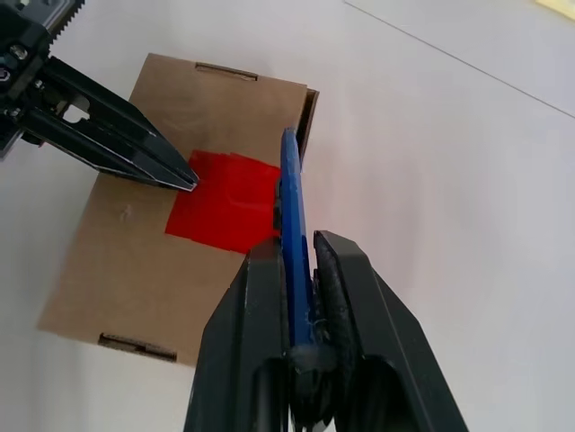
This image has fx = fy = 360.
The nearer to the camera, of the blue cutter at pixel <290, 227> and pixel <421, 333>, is pixel <421, 333>.
